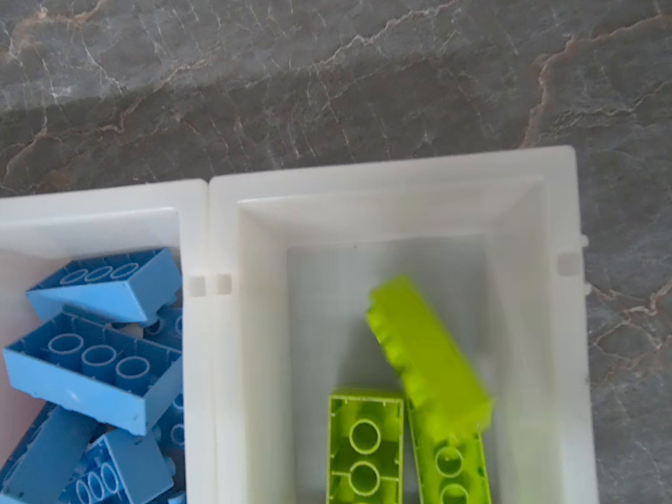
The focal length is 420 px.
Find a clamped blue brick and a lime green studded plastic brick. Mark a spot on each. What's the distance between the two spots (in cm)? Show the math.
Clamped blue brick: pixel (109, 375), depth ≈ 17.7 cm
Lime green studded plastic brick: pixel (367, 420), depth ≈ 17.2 cm
Difference in the image plane ≈ 10.9 cm
Depth difference = 17.7 - 17.2 = 0.5 cm
Total distance = sqrt(difference in the image plane^2 + depth difference^2) = sqrt(10.9^2 + 0.5^2) = 10.9 cm
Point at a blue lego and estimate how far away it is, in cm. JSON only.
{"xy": [118, 287], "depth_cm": 17.8}
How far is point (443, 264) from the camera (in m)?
0.206
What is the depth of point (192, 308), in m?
0.144
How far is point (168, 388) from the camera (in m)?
0.181
